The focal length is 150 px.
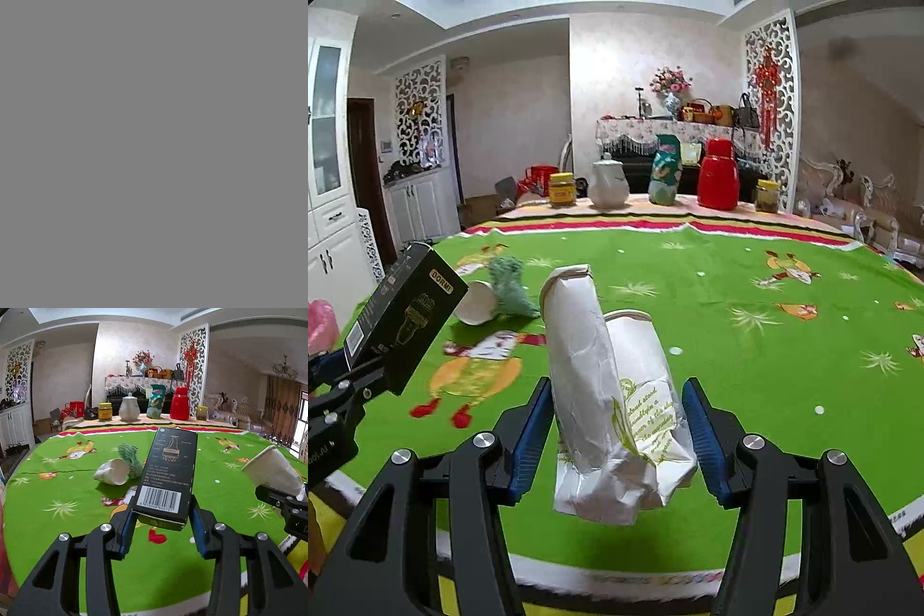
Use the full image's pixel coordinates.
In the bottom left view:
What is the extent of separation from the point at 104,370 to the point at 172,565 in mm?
2987

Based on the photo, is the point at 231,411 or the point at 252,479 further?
the point at 231,411

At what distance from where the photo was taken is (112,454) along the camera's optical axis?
42.7 cm

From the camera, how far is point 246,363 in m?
3.208

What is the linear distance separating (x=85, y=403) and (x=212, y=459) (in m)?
2.767

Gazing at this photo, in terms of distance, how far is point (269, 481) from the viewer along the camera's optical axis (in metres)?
0.126

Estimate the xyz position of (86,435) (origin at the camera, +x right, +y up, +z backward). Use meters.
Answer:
(-0.294, 0.116, -0.580)

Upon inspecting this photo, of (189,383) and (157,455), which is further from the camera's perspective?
(189,383)

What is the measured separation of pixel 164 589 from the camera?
0.388 ft

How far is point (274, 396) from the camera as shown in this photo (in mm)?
3517

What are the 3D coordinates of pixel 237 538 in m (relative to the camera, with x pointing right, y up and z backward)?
(0.044, -0.041, -0.060)

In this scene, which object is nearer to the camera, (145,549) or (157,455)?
(157,455)

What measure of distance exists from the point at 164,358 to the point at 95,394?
1.620 m

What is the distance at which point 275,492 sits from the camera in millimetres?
112

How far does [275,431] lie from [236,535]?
5.773 metres

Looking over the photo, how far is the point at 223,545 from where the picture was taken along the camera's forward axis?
5.7 cm

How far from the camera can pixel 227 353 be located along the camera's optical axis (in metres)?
2.920
